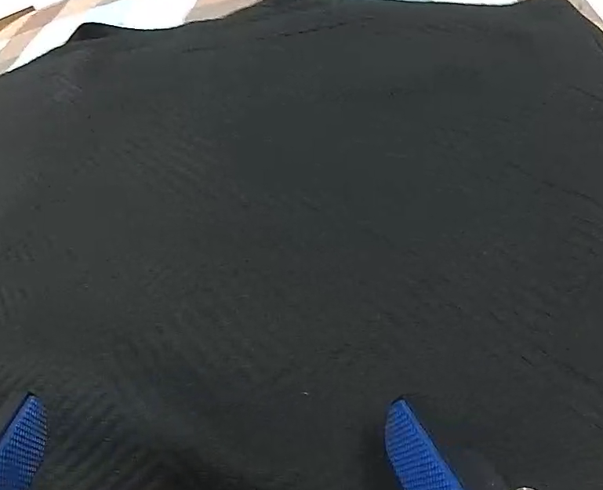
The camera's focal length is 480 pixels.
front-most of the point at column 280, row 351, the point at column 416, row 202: The point at column 280, row 351
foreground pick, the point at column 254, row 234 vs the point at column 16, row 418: The point at column 16, row 418
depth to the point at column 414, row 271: 0.155m
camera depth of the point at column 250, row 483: 0.121m
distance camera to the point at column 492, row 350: 0.134m
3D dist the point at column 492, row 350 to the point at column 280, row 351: 0.065m
